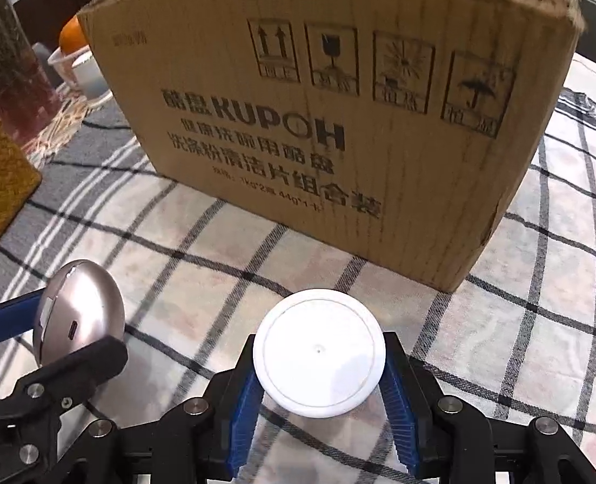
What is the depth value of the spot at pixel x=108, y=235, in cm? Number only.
22.7
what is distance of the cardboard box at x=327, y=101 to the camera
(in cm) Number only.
10.4
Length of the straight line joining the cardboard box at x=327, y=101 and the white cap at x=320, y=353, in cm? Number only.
7.9
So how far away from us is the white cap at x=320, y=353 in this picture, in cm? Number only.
9.1
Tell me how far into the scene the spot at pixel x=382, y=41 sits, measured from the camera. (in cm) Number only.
7.5
